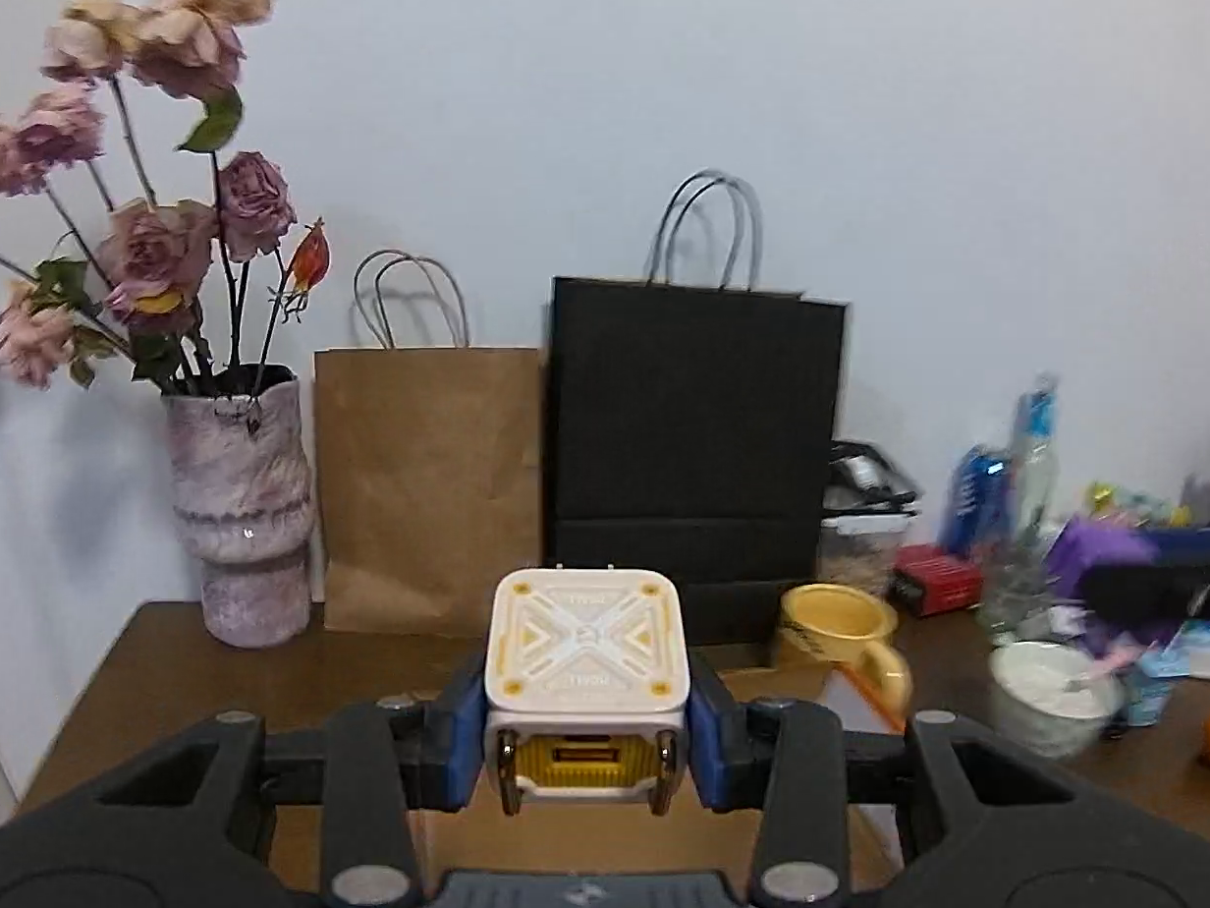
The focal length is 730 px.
<question>For someone standing in front of the camera and facing it, is the lid to their left or right?</question>
<answer>Left</answer>
<question>Should a centred tool travel away from or towards the right side of the frame to grab the lid?</question>
<answer>Towards</answer>
